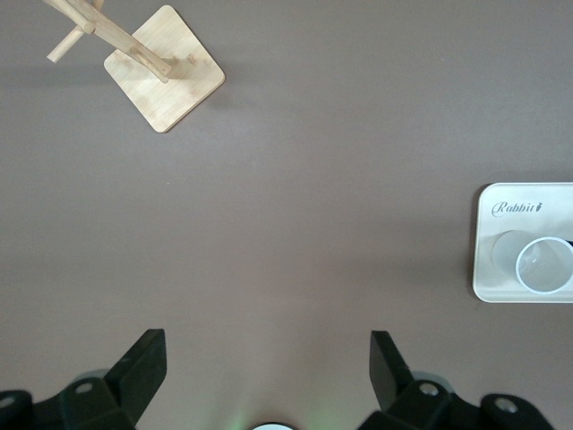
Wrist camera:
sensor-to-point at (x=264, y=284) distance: 0.665 meters.
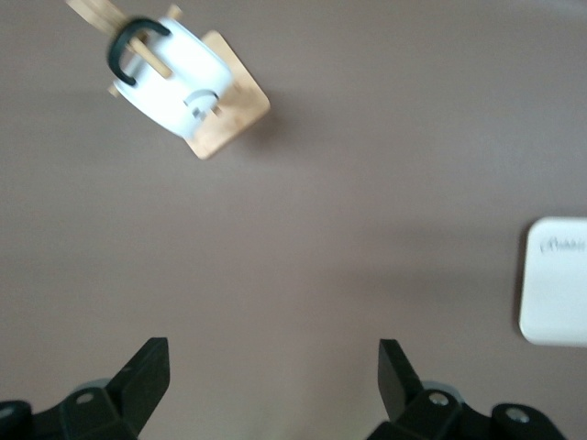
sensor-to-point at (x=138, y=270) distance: 0.675 meters.
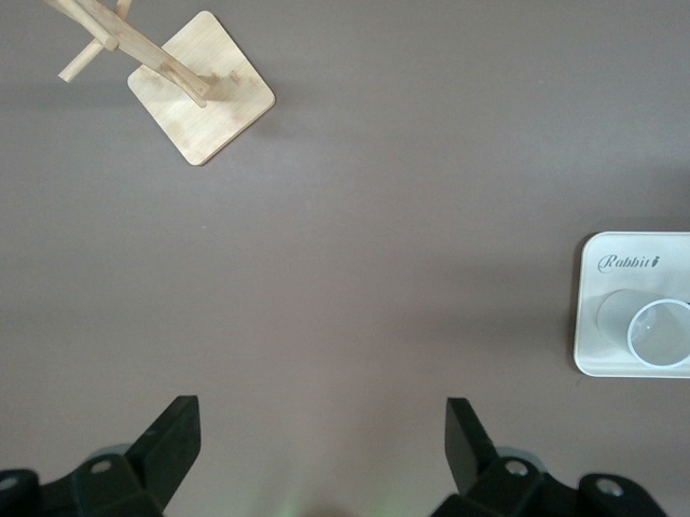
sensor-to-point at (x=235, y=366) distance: 0.666 meters.
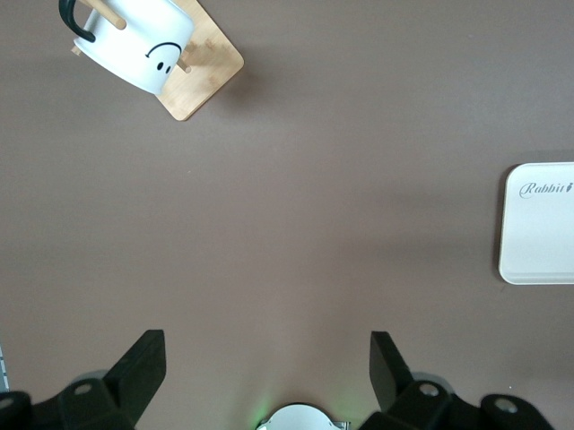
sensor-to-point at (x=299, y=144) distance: 0.624 meters.
